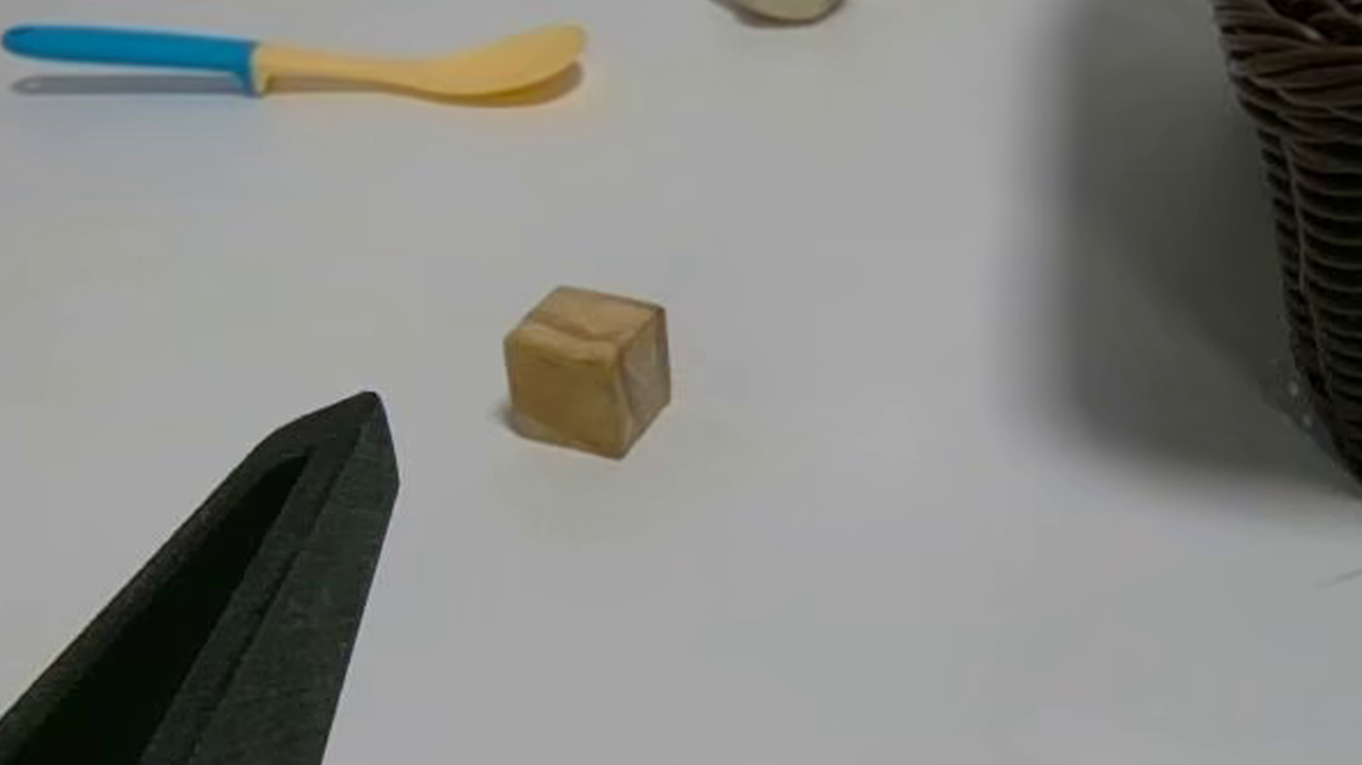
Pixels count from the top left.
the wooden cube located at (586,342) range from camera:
0.309 metres
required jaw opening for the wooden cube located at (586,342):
0.036 metres
